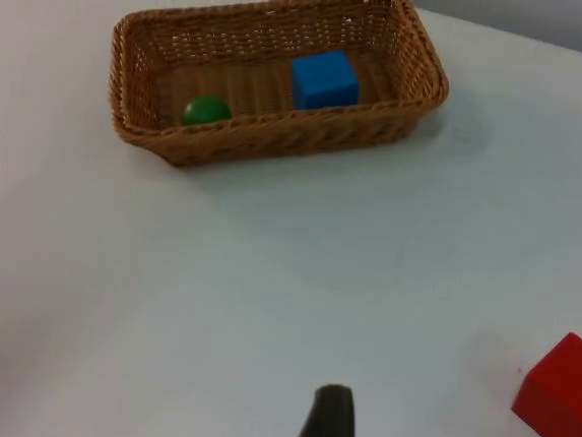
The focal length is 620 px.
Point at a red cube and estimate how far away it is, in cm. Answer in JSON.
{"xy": [574, 397], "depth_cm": 37.1}
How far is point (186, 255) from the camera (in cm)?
50.6
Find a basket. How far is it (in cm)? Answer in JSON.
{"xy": [296, 133], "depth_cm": 54.4}
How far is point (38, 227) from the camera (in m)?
0.527
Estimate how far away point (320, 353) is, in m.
0.447
